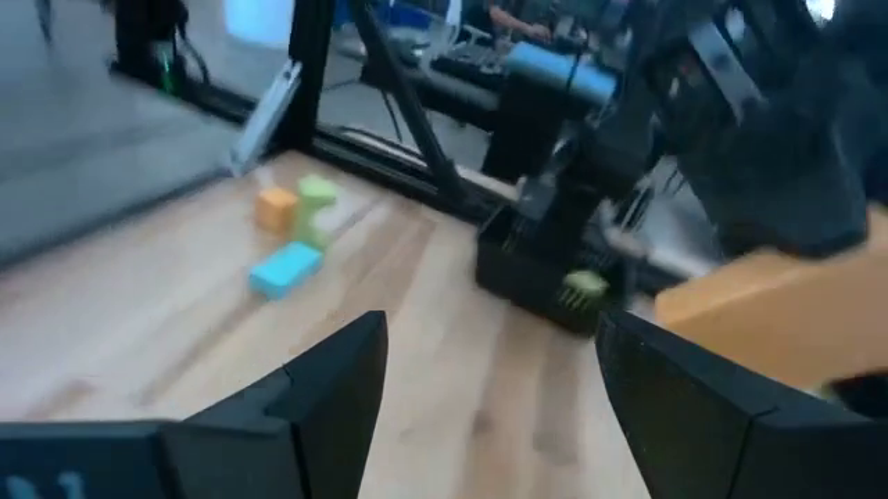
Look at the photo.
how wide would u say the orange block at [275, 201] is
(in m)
That'd be about 0.037 m.
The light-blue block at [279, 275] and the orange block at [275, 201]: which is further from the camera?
The orange block, by depth.
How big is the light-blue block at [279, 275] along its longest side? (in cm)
My estimate is 6.1 cm.
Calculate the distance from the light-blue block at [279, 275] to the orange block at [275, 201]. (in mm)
Straight line: 91 mm.
